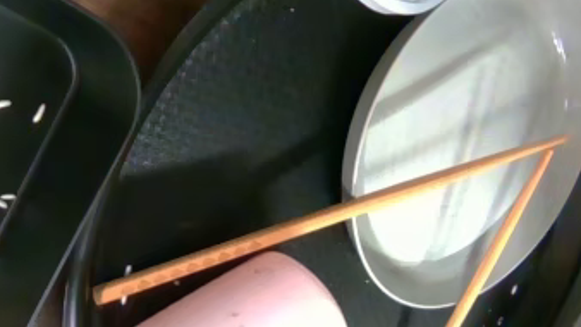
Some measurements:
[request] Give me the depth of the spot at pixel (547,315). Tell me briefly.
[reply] The depth is 422 mm.
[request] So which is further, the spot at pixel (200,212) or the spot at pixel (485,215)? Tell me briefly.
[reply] the spot at pixel (485,215)
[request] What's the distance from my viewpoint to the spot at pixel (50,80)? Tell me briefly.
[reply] I'd say 192 mm.
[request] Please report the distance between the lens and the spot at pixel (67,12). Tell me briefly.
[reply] It's roughly 167 mm from the lens.
